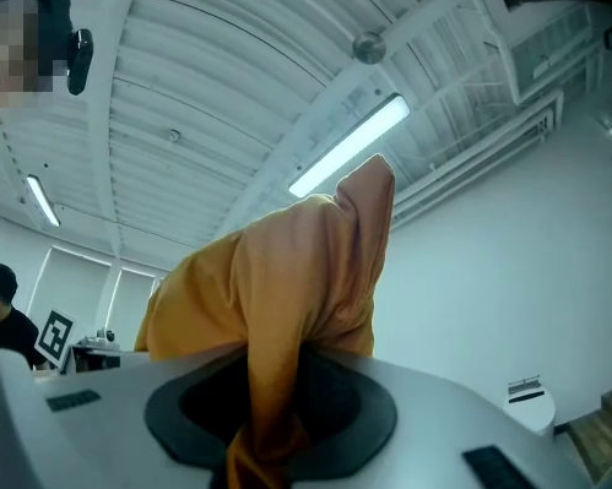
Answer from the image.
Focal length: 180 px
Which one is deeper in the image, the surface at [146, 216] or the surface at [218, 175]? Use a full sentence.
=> Of the surface at [218, 175] and the surface at [146, 216], the more remote from the camera is the surface at [146, 216].
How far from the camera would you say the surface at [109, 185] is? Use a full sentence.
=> The surface at [109, 185] has a depth from the camera of 4.9 ft.
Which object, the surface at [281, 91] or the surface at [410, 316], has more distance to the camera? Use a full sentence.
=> Of the pair the surface at [281, 91] and the surface at [410, 316], the one farther out is the surface at [410, 316].
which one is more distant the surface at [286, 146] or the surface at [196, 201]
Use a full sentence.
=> Of the surface at [286, 146] and the surface at [196, 201], the more remote from the camera is the surface at [196, 201].
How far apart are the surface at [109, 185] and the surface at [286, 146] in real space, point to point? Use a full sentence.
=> The real-world distance between the surface at [109, 185] and the surface at [286, 146] is approximately 7.3 ft.
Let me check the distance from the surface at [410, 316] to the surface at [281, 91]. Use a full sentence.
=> The real-world distance between the surface at [410, 316] and the surface at [281, 91] is approximately 7.9 ft.
